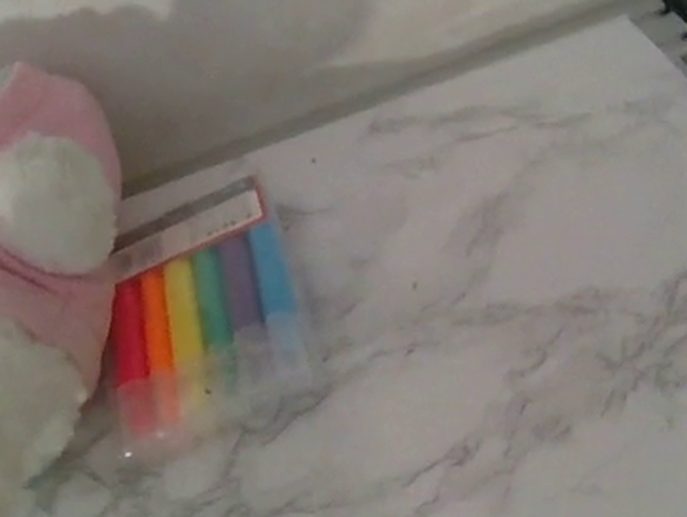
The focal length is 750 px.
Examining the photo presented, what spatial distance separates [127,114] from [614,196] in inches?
11.10

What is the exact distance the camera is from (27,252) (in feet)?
0.99

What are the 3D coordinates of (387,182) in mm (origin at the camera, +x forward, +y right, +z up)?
(411, 24, 41)

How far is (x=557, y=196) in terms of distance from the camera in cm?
37.2

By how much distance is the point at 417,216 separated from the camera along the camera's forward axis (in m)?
0.39

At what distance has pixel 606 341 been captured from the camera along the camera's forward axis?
1.019 feet

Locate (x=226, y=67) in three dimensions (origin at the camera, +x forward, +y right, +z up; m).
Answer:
(0.454, -0.068, 0.111)

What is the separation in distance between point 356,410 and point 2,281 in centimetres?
15.1

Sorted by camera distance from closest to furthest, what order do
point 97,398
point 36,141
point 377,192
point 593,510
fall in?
1. point 593,510
2. point 36,141
3. point 97,398
4. point 377,192

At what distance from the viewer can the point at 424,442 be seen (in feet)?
0.99

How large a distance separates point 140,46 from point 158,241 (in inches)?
4.55

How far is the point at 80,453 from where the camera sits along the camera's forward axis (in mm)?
347

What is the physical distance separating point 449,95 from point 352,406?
8.29 inches

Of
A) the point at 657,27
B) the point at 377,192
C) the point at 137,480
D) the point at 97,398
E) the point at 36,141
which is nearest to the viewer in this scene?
the point at 36,141

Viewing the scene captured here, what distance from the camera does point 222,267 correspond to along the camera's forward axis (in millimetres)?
371

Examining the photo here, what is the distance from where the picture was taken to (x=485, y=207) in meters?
0.38

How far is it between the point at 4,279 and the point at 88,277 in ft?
0.12

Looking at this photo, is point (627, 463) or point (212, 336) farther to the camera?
point (212, 336)

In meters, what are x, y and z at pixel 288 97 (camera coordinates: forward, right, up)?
(0.477, -0.033, 0.099)

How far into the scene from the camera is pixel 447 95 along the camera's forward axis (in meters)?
0.45

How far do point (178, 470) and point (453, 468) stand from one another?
0.12 meters

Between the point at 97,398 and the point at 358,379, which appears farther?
the point at 97,398

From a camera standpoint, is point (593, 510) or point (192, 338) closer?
point (593, 510)
